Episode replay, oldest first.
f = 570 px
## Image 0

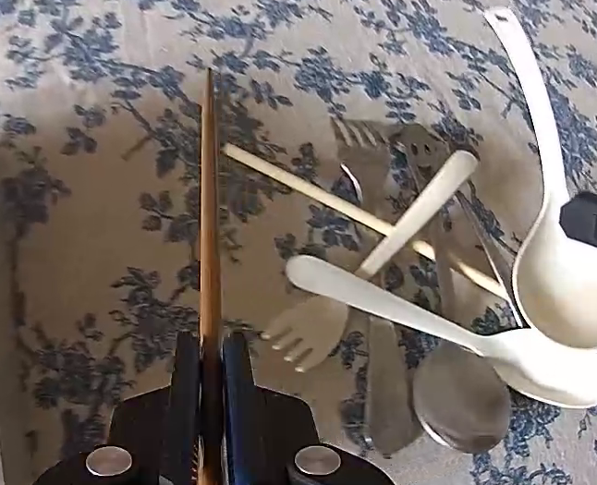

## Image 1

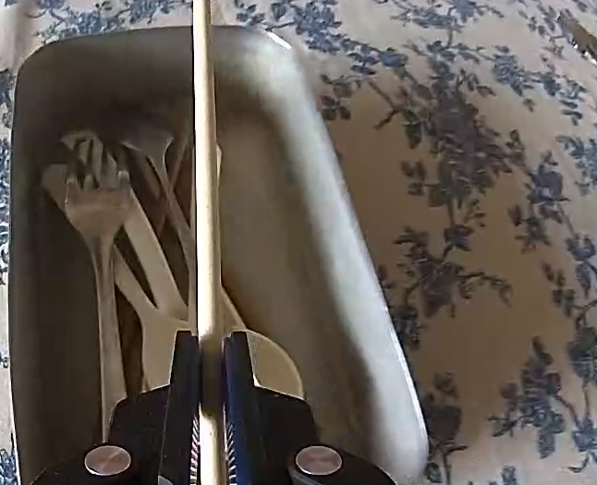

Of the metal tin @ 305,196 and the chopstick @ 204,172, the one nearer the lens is the chopstick.
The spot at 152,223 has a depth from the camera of 22.6 centimetres.
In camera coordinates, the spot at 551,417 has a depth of 23.8 centimetres.
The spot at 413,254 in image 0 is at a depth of 26.4 centimetres.
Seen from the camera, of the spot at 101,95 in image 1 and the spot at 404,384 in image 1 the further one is the spot at 101,95 in image 1.
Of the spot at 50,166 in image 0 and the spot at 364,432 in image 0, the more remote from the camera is the spot at 50,166 in image 0.
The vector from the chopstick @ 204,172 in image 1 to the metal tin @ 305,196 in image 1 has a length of 11.2 centimetres.
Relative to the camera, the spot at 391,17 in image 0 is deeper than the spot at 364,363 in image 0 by 14.7 centimetres.
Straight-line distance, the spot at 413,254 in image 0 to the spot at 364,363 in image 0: 6.2 centimetres.
